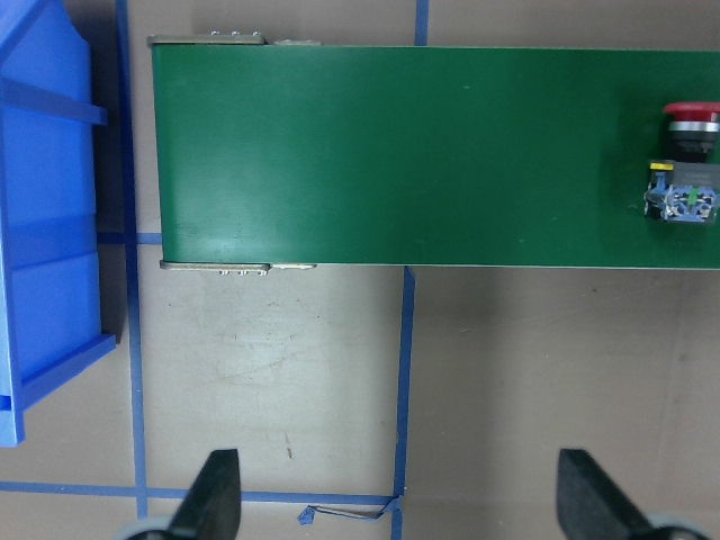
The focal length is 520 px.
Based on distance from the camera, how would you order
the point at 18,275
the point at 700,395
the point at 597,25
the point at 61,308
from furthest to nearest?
the point at 700,395
the point at 597,25
the point at 61,308
the point at 18,275

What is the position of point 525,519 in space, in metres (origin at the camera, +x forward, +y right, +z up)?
(0.490, 0.153, -0.232)

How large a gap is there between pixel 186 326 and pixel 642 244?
0.375 m

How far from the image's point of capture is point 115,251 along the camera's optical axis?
45.0cm

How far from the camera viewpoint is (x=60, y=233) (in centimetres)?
38.6

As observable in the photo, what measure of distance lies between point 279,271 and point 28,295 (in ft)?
0.606

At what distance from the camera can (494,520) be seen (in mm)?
490

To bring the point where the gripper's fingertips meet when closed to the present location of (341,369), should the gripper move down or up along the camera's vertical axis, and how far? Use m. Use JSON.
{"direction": "down", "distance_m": 0.030}

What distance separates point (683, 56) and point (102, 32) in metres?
0.438

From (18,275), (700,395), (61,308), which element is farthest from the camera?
(700,395)

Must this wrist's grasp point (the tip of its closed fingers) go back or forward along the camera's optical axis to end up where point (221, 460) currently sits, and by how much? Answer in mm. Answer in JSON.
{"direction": "back", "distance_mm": 25}

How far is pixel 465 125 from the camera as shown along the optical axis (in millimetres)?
365

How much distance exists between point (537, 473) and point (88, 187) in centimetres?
46.5

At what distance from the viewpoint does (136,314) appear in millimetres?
459

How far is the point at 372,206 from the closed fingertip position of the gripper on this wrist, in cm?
23.8

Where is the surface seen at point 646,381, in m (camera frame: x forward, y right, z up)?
(0.467, 0.254, -0.098)

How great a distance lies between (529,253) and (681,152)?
0.122m

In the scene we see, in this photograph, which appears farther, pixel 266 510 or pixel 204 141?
pixel 266 510

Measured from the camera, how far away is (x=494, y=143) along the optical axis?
36.7 centimetres

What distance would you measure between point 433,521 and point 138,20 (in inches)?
19.96

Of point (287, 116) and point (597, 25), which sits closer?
point (287, 116)

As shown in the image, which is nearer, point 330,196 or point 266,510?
point 330,196

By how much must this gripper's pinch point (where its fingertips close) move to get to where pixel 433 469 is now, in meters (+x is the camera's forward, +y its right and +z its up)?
(0.322, 0.053, -0.125)

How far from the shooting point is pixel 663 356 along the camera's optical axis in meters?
0.463

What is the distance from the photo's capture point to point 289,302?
1.499 ft

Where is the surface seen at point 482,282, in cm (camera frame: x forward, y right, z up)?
(45.3, 10.3, -0.9)

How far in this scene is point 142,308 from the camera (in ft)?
1.505
